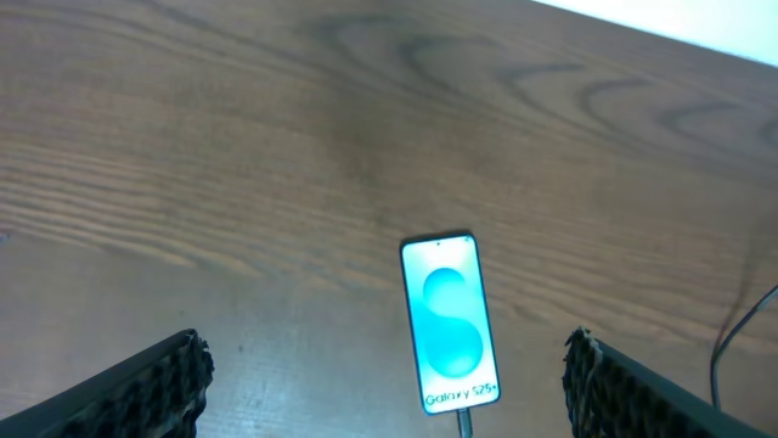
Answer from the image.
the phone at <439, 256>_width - 74 mm
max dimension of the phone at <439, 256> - 159 mm
